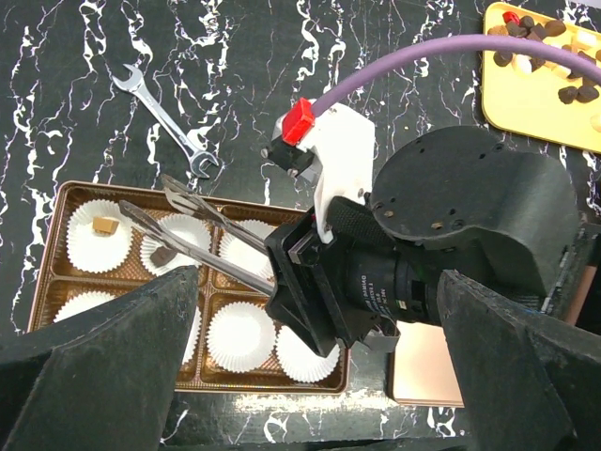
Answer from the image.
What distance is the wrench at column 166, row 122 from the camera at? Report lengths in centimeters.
Approx. 51.0 cm.
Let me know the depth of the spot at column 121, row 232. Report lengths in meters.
Approx. 0.456 m.
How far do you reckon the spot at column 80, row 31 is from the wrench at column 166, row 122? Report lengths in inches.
Approx. 6.1 in.
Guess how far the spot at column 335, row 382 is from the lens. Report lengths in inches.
Approx. 17.6 in.
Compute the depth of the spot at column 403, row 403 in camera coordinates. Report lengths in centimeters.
Approx. 49.9 cm.
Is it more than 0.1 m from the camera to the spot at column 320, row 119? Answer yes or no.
Yes.
